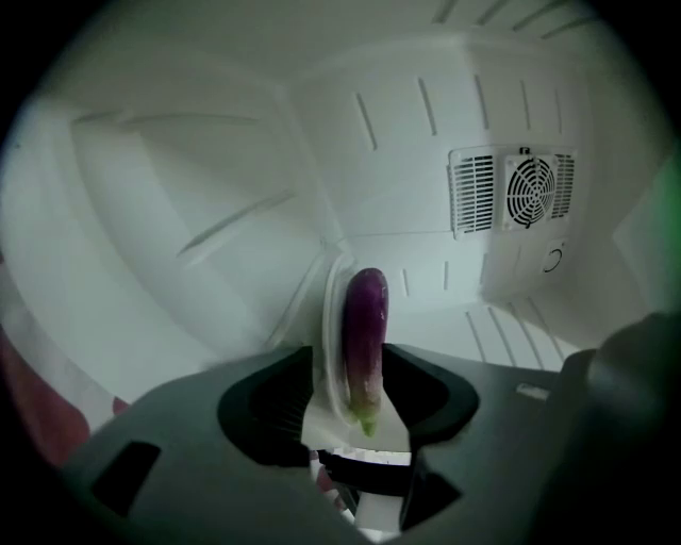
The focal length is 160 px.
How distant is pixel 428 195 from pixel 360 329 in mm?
152

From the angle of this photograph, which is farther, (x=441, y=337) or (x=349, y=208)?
(x=441, y=337)

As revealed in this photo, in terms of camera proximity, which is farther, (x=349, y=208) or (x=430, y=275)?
(x=430, y=275)

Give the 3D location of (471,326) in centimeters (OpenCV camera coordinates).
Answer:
(19.2, 8.2, 19.3)

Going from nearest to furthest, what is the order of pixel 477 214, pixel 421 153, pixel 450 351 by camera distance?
pixel 421 153 → pixel 477 214 → pixel 450 351

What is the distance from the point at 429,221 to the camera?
6.56 inches

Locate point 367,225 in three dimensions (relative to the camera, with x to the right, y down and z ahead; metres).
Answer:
(0.030, -0.054, 0.182)

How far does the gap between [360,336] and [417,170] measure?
0.556 feet

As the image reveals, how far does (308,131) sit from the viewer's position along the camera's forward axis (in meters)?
0.12

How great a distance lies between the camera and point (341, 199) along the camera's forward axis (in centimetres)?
16.7

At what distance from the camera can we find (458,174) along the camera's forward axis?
0.13 meters

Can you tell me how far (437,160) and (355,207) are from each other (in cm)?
9.7

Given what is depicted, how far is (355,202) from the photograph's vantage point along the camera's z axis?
167mm

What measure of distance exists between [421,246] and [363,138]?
0.14 metres

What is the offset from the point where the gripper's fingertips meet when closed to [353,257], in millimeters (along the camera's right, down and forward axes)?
(8, -72, 103)

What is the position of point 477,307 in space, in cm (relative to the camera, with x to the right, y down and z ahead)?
(21.3, 5.7, 20.7)

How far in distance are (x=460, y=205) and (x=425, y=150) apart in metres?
0.07

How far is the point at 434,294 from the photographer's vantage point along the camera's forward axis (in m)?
0.23

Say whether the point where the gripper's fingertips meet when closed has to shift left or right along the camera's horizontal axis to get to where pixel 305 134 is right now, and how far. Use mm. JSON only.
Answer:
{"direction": "left", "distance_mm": 43}

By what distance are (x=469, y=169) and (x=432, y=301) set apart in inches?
7.65

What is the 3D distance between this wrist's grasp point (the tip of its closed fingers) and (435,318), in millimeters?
188

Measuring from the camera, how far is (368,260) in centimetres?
21.5

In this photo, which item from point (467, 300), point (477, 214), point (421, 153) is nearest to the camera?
point (421, 153)

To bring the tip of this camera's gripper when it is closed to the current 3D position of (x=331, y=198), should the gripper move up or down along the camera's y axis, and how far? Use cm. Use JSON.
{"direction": "up", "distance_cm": 13.3}

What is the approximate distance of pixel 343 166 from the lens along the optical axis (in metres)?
0.14

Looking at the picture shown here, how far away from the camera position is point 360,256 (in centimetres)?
21.1

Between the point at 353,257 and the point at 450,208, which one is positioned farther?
the point at 353,257
